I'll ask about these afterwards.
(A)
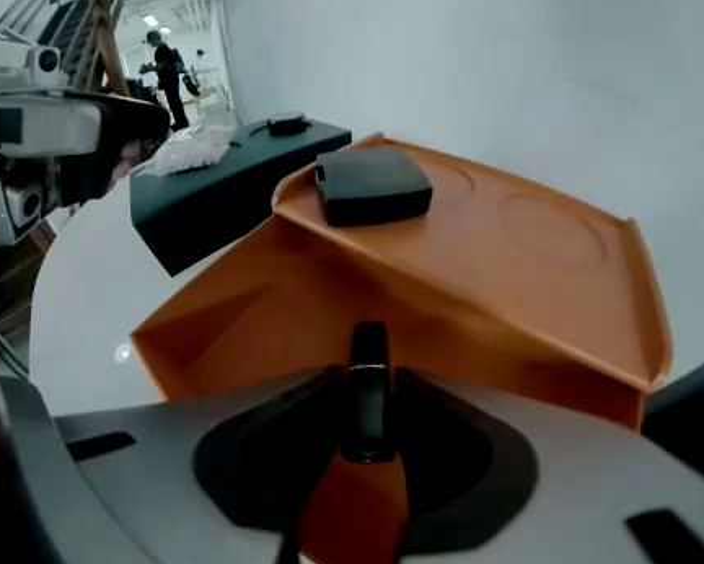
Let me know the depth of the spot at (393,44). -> 0.275 metres
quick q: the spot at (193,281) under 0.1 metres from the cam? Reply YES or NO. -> NO
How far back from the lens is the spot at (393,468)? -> 0.120 metres
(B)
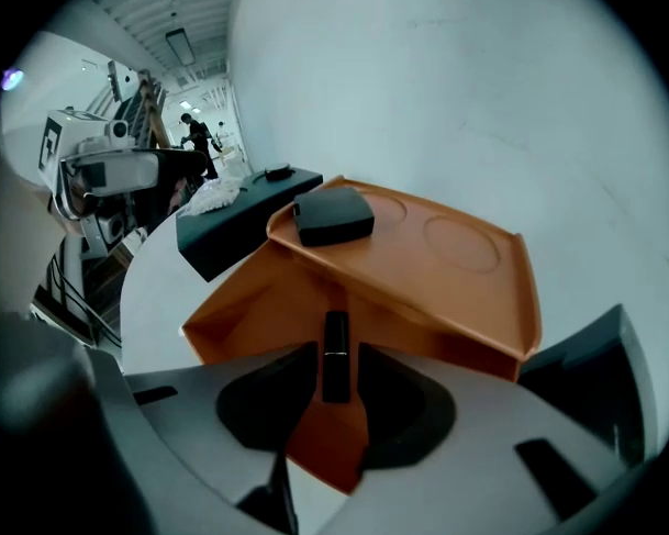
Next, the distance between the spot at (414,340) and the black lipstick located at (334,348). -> 0.076 metres
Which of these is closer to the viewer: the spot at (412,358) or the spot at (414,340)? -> the spot at (412,358)
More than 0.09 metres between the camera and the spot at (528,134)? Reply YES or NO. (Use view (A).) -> YES
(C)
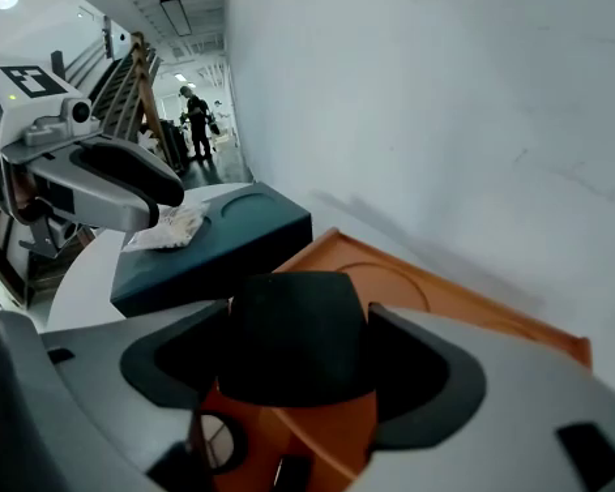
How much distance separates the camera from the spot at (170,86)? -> 2.819 metres
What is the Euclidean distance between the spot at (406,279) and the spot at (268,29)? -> 0.898 metres
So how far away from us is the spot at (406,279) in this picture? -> 0.150 metres
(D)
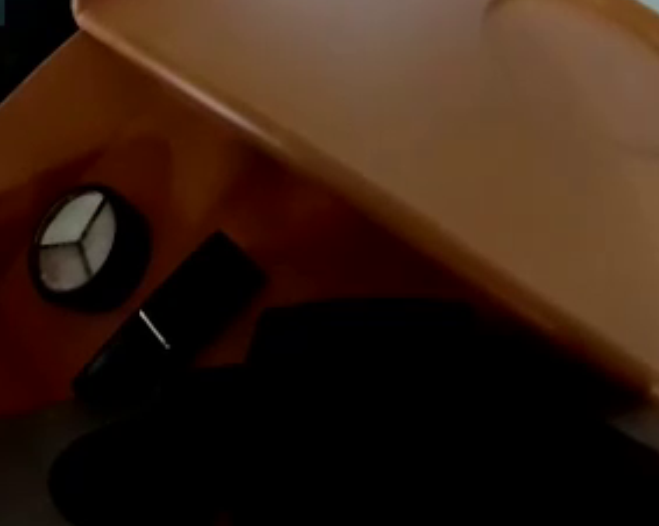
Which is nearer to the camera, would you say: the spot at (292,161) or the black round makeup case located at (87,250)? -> the spot at (292,161)
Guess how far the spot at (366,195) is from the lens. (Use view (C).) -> 0.337 metres
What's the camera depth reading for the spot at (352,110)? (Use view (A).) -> 0.457 metres
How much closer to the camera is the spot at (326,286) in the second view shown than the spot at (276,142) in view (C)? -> 0.653 metres
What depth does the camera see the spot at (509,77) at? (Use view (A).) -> 0.173 metres
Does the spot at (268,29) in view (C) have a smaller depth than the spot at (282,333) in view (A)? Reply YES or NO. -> NO
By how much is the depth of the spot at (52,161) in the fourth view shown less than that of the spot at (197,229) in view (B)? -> 0.050 metres
